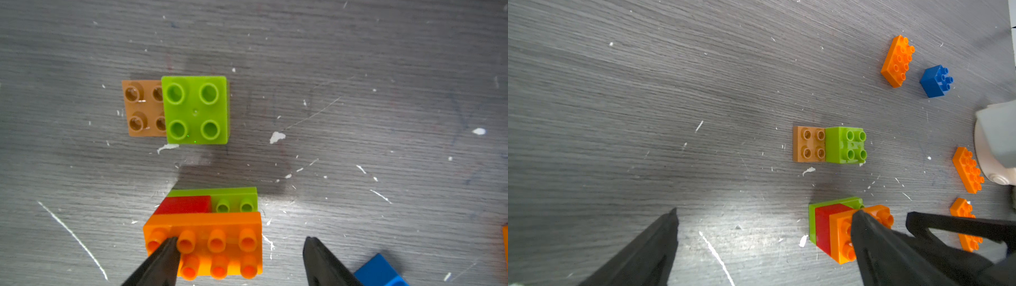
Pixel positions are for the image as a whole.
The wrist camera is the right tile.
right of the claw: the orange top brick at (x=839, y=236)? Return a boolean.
true
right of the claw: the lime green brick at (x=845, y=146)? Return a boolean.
true
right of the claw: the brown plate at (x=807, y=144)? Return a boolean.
true
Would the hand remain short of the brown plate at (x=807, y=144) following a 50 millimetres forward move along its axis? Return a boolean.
true
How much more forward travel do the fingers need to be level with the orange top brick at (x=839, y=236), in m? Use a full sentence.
Only counting the approach direction, the orange top brick at (x=839, y=236) is forward of the fingertip plane by 0.03 metres.
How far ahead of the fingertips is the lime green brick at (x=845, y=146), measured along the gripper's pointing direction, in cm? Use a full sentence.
The forward distance from the fingertips along the gripper's pointing direction to the lime green brick at (x=845, y=146) is 8 centimetres.
